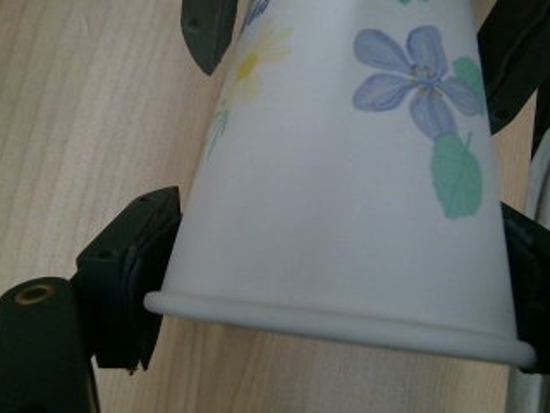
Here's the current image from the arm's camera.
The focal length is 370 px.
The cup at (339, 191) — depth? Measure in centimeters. 5.1
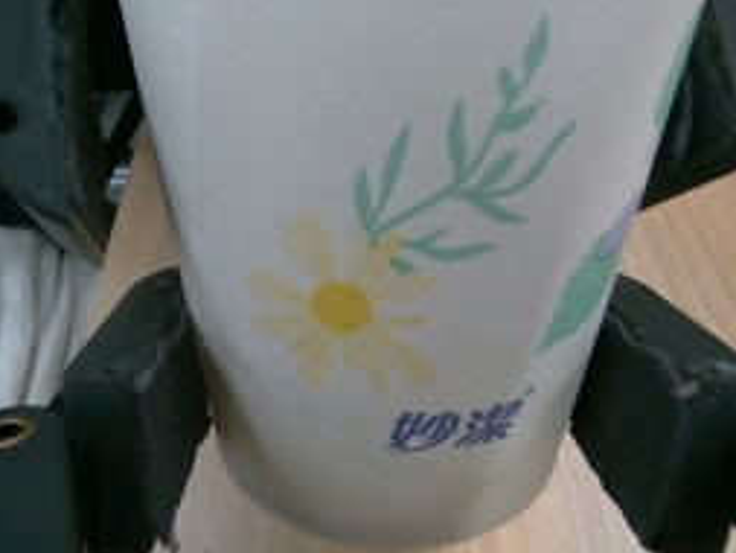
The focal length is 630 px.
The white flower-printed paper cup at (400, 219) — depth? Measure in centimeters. 6.1
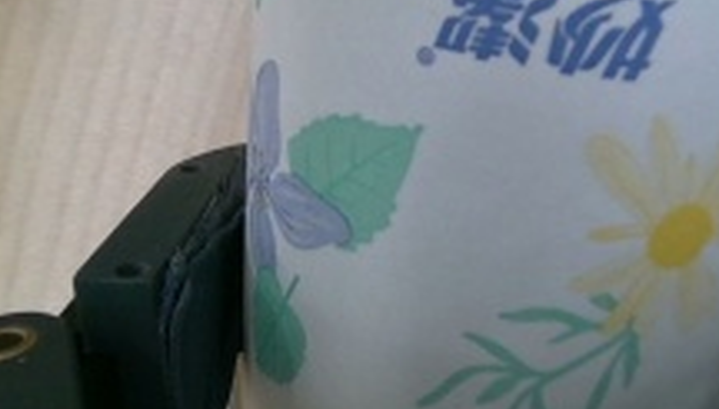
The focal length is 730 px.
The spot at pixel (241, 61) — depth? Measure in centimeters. 16.9
